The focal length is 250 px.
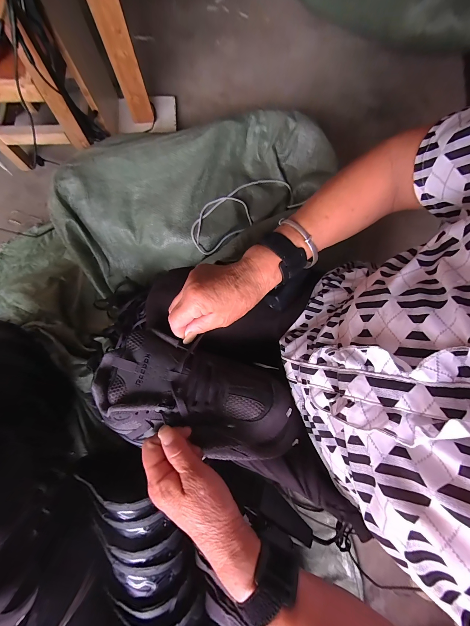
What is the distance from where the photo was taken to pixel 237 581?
203 mm

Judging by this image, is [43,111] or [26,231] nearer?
[43,111]

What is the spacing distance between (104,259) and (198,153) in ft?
1.25

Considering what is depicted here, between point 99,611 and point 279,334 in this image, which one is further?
point 99,611

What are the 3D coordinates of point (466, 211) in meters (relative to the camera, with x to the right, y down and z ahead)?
(0.199, -0.088, 0.217)

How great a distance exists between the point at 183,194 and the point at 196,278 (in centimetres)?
45.9

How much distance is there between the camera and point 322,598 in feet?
0.68

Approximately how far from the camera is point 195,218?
655mm

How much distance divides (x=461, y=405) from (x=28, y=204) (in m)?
1.11

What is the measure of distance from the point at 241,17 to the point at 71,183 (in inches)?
45.44

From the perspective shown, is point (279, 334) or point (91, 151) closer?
point (279, 334)

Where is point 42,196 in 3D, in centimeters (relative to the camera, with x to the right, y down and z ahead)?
(-62.5, -37.9, 81.6)

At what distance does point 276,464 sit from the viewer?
31.6 centimetres

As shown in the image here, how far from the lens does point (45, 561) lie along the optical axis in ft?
1.57

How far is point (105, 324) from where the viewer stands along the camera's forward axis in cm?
72.0

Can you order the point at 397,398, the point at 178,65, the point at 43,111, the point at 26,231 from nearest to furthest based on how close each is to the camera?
1. the point at 397,398
2. the point at 43,111
3. the point at 26,231
4. the point at 178,65

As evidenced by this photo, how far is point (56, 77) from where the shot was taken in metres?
0.61

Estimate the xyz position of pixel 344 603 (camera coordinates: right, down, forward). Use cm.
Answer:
(9.2, 24.4, 21.1)

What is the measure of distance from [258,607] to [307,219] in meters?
0.35

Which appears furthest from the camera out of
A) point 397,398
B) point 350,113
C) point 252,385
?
point 350,113

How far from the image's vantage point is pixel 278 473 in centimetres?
32.5

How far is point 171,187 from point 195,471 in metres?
0.63

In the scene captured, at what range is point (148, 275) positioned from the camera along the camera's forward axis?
75.4 cm
